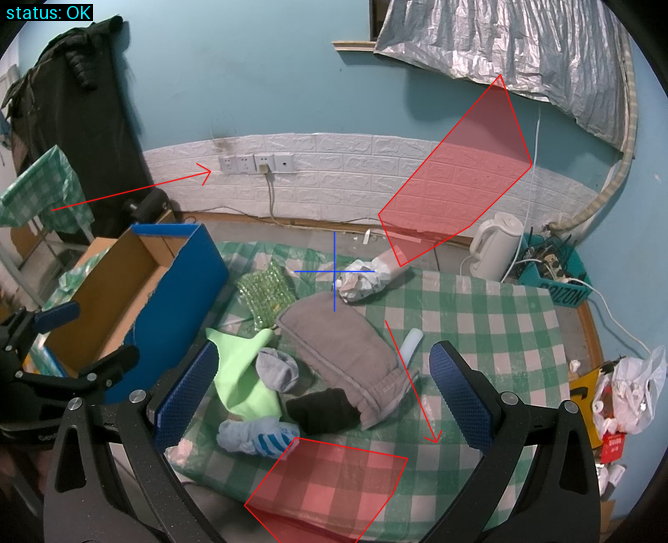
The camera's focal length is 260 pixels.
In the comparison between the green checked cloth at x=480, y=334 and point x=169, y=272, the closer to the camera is point x=169, y=272.
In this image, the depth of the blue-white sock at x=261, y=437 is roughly 0.22m.
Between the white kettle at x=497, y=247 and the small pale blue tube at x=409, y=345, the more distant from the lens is the white kettle.
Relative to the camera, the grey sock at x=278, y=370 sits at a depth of 0.28m.
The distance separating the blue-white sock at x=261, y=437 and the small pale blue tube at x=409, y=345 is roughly 0.23m.
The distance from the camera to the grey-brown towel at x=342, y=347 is 0.30m.
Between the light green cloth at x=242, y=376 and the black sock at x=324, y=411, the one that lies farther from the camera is the light green cloth.
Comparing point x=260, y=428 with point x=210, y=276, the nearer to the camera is point x=260, y=428.
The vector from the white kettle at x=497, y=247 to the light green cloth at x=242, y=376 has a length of 0.82m.
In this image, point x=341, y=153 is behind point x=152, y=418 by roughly 0.77m.
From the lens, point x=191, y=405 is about 0.08m away.
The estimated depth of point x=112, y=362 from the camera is 0.11m.
